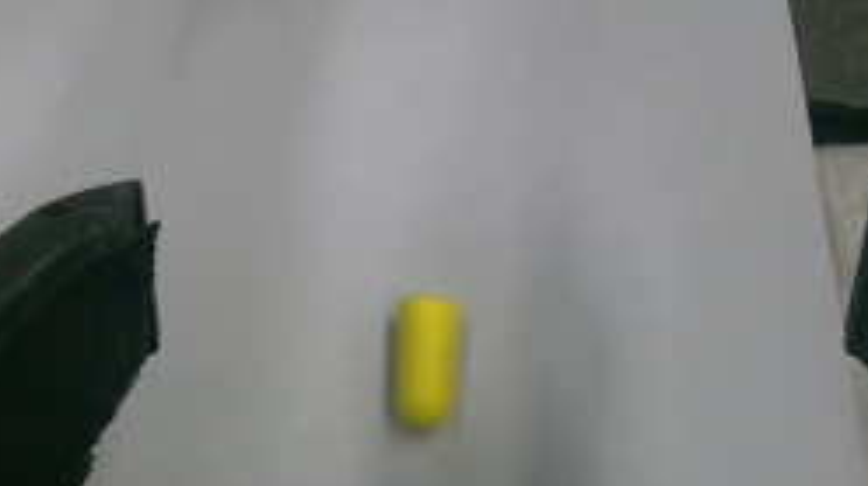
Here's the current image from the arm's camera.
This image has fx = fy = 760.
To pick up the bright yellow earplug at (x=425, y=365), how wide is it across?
I'd say 1.2 centimeters.
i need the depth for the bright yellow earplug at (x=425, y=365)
Close to 14.9 centimeters.
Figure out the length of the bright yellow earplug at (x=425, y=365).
It's about 2.6 centimeters long.
